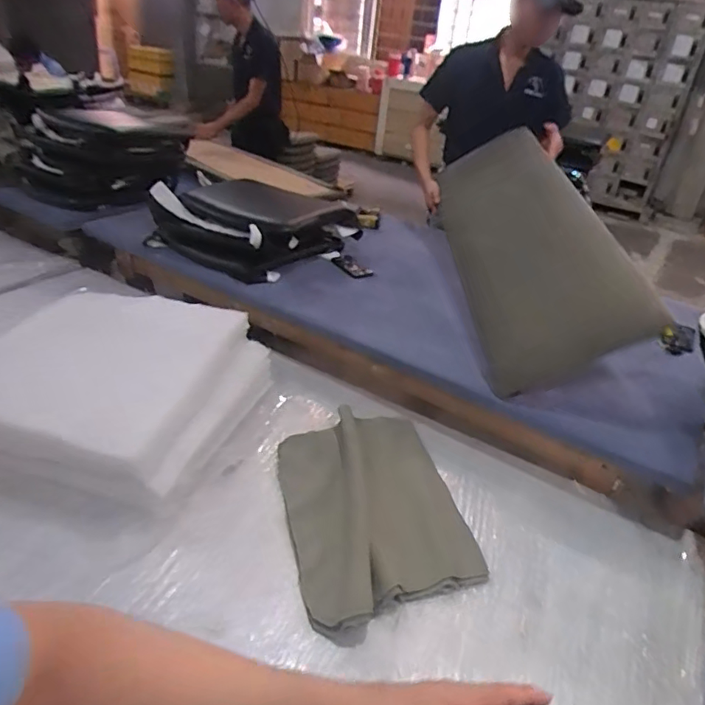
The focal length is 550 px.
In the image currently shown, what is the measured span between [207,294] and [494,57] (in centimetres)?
125.3

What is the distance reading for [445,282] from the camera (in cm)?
166.2

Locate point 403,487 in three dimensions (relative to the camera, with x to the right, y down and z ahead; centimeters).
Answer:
(10.8, 28.5, 115.7)

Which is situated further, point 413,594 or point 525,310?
point 525,310

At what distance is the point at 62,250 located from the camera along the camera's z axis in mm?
1987

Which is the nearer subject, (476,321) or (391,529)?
(391,529)

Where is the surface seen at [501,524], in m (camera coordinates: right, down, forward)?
(0.307, 0.354, 1.126)

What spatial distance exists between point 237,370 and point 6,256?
3.489 ft

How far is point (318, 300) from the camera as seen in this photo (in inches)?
63.29

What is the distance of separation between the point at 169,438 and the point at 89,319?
0.487 meters

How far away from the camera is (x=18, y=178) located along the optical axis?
80.17 inches

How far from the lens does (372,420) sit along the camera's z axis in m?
1.362

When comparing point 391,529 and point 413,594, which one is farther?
point 391,529

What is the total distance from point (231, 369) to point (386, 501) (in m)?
0.526

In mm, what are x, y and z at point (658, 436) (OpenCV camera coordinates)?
(671, 185, 1201)

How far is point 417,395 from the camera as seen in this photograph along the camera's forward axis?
144.2 cm

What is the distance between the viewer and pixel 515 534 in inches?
43.50

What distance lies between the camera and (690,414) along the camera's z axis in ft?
4.160

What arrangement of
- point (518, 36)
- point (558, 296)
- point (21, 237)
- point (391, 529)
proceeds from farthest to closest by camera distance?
point (21, 237)
point (518, 36)
point (558, 296)
point (391, 529)

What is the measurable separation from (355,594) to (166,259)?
4.111 ft

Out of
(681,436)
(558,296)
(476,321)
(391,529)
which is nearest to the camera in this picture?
(391,529)

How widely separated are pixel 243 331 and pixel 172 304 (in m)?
0.211

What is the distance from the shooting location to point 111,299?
4.761ft
